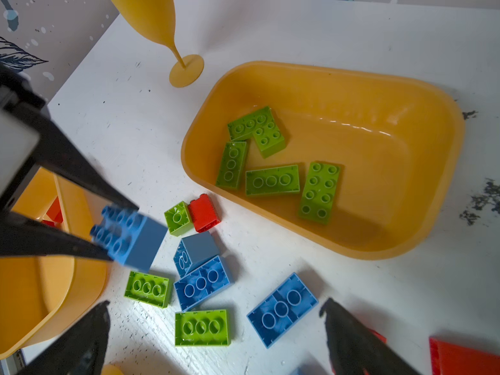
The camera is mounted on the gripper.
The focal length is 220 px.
If the green lego @ [202, 327] should be pushed toward the blue lego @ [292, 300], do the fingers go on its left or right side in the camera image?
Answer: Left
From the viewpoint of someone standing in front of the camera but facing toward the lens, on which side, left or right, does the blue lego @ [292, 300] sit relative to the green lego @ [202, 327]?
Answer: Left
